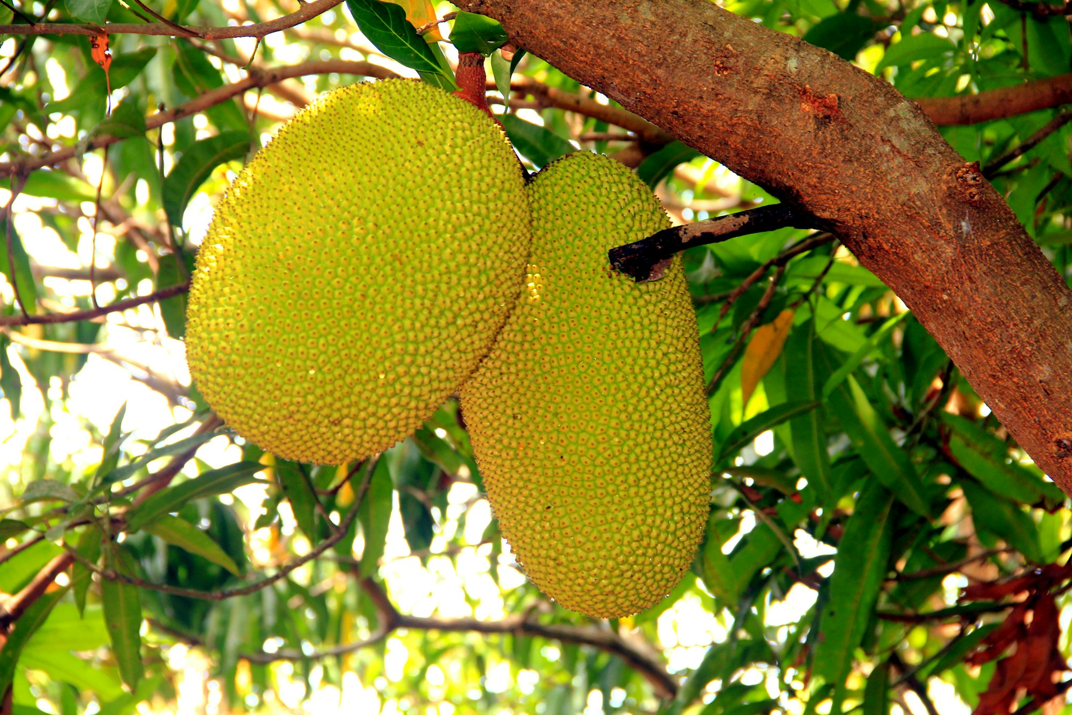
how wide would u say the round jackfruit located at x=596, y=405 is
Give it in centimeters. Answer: 19.1 centimeters
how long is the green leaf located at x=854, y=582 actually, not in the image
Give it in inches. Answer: 7.8 inches
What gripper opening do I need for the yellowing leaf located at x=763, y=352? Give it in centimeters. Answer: 3.4 centimeters
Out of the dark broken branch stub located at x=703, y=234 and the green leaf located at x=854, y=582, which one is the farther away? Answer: The green leaf
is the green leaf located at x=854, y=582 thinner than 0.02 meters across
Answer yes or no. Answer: No
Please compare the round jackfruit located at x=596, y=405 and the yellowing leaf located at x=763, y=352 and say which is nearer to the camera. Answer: The round jackfruit
